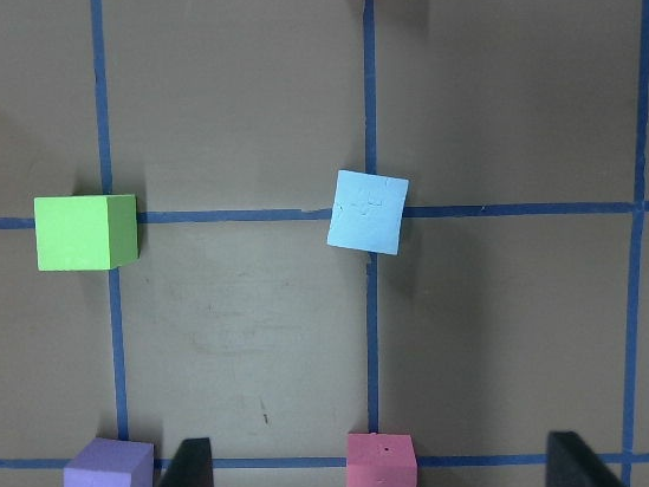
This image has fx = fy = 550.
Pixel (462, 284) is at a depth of 50.1 cm.
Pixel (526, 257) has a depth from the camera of 49.6 cm.
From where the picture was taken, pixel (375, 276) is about 50.3 cm away.
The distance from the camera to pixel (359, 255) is 50.2 cm.
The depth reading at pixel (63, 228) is 45.3 cm.
